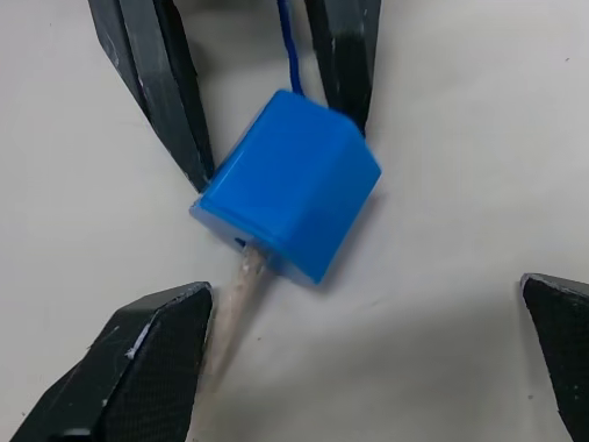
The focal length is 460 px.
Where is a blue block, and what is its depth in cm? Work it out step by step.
Position in the image: (294, 184)
Edge pixels: (256, 243), (332, 111)
Size in the image = √((332 − 256)² + (243 − 111)²) = 152 px
Physical size ≈ 3.2 cm
Distance = focal length × physical size / size in the image = 460 × 3.2 / 152 = 9.7 cm
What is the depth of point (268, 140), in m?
0.094
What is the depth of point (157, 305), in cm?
7.9
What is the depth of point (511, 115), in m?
0.119
